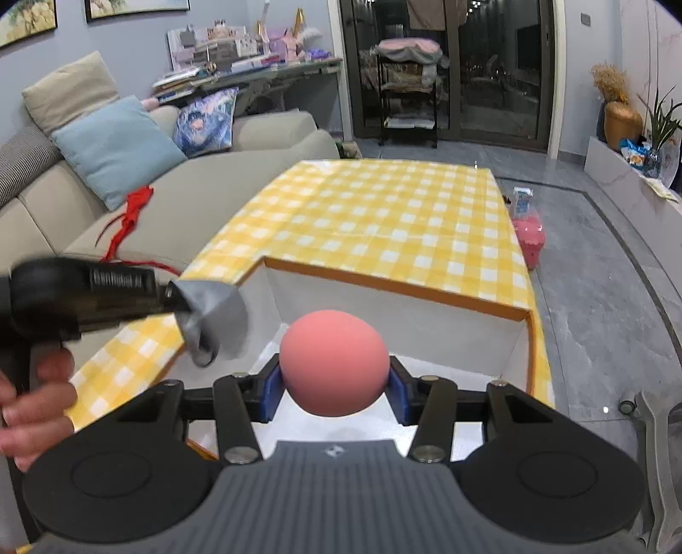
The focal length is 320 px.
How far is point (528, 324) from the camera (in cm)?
24.6
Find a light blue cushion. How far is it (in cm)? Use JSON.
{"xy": [116, 149], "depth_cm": 85.1}
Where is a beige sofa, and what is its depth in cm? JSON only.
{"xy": [213, 183], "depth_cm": 87.3}
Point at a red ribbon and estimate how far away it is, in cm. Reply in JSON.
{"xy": [129, 215], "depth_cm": 73.3}
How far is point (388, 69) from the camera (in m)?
1.891
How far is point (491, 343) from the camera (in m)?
0.287
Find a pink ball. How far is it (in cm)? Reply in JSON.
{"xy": [333, 362], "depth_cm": 11.0}
